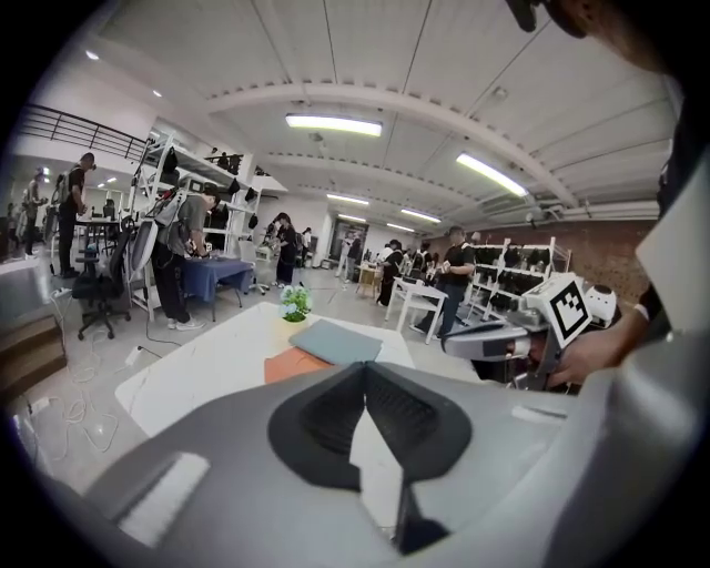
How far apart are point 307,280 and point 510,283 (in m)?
4.573

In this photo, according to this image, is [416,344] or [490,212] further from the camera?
[490,212]

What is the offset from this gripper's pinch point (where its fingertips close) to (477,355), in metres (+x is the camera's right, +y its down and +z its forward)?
(0.135, 0.034, 0.057)

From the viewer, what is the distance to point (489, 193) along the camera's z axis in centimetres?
272.0

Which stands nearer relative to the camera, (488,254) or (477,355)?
(477,355)

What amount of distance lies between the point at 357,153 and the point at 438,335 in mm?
3619

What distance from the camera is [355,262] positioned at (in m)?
5.416

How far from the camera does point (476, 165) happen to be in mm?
1610

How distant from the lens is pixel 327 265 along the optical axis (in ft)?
19.110

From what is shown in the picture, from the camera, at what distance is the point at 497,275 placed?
267.8 centimetres

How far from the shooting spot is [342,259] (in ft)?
17.888

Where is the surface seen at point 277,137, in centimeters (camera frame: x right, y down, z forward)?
(-149.9, -271.5, 234.1)

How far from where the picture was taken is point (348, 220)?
5.342 metres

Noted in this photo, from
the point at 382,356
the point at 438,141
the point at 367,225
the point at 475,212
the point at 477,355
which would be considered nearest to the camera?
the point at 477,355

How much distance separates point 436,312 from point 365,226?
3.953 m

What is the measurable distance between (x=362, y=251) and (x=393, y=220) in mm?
1435

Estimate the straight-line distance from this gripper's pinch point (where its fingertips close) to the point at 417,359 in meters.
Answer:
2.074

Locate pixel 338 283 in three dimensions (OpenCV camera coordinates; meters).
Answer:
(-0.578, 0.022, 4.881)

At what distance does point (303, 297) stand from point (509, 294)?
3376 millimetres

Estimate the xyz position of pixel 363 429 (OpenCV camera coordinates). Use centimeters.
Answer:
(1.0, 30.0, 27.6)

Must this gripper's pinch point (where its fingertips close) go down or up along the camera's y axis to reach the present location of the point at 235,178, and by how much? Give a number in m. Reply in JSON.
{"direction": "up", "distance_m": 1.638}

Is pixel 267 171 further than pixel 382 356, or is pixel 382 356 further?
pixel 267 171

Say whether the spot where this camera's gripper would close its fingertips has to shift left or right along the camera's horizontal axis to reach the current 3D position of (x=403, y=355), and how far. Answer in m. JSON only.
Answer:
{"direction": "right", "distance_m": 0.161}

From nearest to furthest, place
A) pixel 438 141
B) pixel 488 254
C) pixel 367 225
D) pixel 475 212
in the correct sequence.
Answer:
pixel 438 141
pixel 488 254
pixel 475 212
pixel 367 225

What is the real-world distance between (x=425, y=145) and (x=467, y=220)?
129.90 inches

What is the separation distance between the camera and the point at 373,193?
4.677 m

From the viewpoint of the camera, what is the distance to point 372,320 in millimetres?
2819
